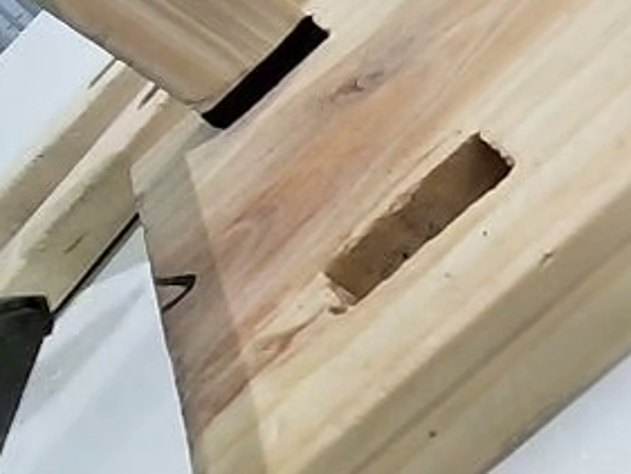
- Depth check: which is nearer the camera, point [259, 308] or point [567, 340]?
- Point [567, 340], I think.
- For the log: distance between point [140, 432] and point [609, 311] in centimeters?
- Around 11.5 cm.
- How distant is point [259, 308] from point [416, 104] in centimeters?
- Just about 5.0 cm.
- Say the depth of point [578, 131]. Answer in centimeters.
- I'd say 9.9 cm.
